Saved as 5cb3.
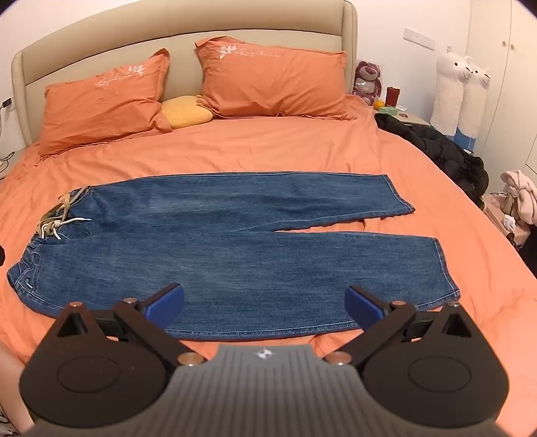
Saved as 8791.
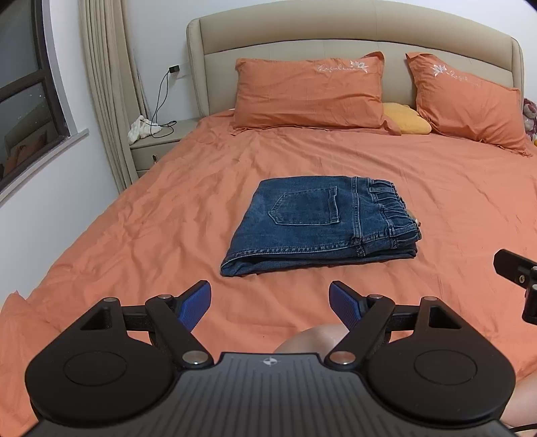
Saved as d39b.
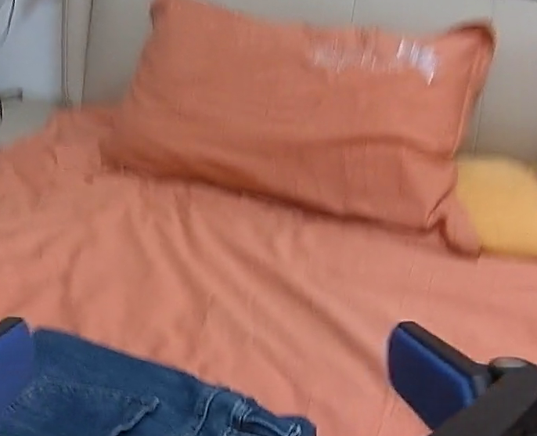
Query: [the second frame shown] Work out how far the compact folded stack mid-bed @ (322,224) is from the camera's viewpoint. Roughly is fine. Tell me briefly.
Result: Close to 43 cm.
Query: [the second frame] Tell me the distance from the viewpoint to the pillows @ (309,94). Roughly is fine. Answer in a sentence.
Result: Its depth is about 92 cm.
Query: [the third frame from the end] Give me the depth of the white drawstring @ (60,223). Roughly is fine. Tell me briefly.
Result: 48 cm.
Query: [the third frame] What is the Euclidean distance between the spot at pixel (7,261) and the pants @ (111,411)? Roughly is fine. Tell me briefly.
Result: 38 cm or so.
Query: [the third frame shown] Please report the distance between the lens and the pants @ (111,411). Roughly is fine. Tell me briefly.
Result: Roughly 50 cm.
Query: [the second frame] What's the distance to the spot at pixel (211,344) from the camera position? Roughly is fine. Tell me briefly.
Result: Looks like 32 cm.
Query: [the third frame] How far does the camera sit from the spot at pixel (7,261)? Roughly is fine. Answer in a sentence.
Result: Its depth is about 77 cm.
